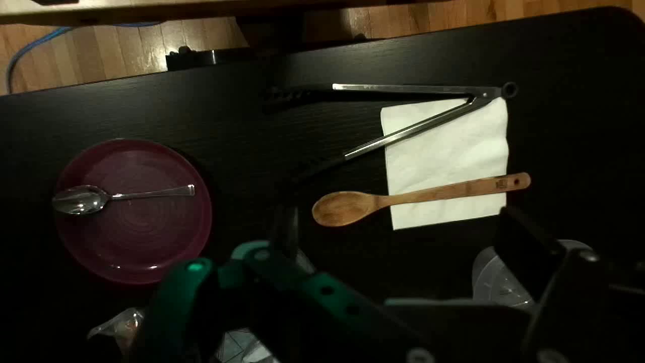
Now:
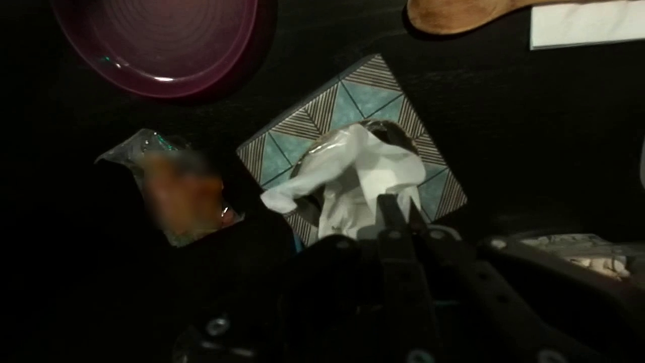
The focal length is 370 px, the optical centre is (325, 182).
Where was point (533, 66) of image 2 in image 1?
[397, 239]
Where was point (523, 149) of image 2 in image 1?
[400, 290]
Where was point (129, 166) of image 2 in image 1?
[115, 336]
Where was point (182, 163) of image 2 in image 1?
hidden
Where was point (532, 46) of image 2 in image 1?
[394, 229]
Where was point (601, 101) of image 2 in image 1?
[442, 256]
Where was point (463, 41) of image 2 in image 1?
[351, 227]
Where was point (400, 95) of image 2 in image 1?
hidden
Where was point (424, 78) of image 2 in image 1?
[329, 251]
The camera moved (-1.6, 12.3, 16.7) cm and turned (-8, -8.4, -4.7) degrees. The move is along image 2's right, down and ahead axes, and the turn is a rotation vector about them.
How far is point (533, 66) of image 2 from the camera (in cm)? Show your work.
Same point in image 1: (397, 239)
Lens distortion: small
Corrected for the turn = (397, 239) rotated by (8, 8.4, 4.7) degrees = (451, 196)
Disparity in y = 196 − 66 = 130 px
Pixels from centre = 196 − 182 = 14 px
Depth = (focal length × move down − pixels from centre × move ahead) ÷ disparity = (370 × 12.3 − 14 × 16.7) ÷ 130 = (4551 − 233.8) ÷ 130 = 4317.2 ÷ 130 = 33.2 cm
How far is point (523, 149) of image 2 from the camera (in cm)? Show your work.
Same point in image 1: (400, 290)
Lens distortion: small
Corrected for the turn = (400, 290) rotated by (8, 8.4, 4.7) degrees = (448, 247)
Disparity in y = 247 − 149 = 98 px
Pixels from centre = 247 − 182 = 65 px
Depth = (focal length × move down − pixels from centre × move ahead) ÷ disparity = (370 × 12.3 − 65 × 16.7) ÷ 98 = (4551 − 1085.5) ÷ 98 = 3465.5 ÷ 98 = 35.4 cm
